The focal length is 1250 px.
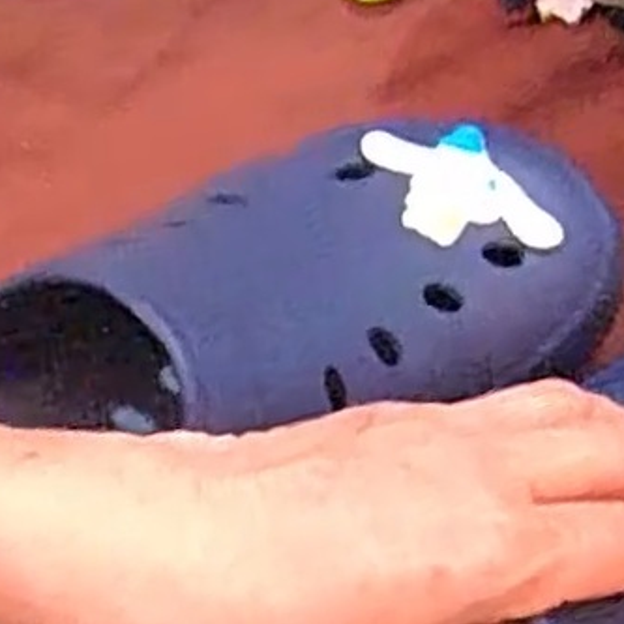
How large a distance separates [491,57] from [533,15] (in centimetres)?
2.2

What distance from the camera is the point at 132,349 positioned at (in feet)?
1.089

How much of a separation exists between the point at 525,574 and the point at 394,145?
6.39 inches

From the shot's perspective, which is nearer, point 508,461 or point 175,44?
point 508,461

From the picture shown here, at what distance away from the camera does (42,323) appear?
1.086 feet

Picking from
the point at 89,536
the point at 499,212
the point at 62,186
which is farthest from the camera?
the point at 62,186

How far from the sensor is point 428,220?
35.9 centimetres

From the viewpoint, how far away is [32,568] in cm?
25.0

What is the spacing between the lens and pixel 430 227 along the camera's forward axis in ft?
1.175

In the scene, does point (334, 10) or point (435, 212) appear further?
point (334, 10)

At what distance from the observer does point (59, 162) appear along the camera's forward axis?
45.3 centimetres

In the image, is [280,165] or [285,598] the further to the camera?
[280,165]

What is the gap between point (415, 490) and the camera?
0.862 ft

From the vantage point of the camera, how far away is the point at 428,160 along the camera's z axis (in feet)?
1.225

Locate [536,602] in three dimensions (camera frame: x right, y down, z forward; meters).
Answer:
(0.047, 0.061, 0.261)

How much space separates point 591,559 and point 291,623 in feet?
0.215

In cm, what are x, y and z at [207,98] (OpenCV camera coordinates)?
(-3.9, -7.8, 46.8)

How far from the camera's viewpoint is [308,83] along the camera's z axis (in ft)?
1.555

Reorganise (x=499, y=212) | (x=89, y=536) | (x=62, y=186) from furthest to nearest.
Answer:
1. (x=62, y=186)
2. (x=499, y=212)
3. (x=89, y=536)

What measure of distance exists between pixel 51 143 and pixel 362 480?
0.236 m

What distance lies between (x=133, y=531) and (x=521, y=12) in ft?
0.994

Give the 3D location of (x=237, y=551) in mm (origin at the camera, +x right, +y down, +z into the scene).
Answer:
(-15, 50, 254)

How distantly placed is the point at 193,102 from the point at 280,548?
249mm
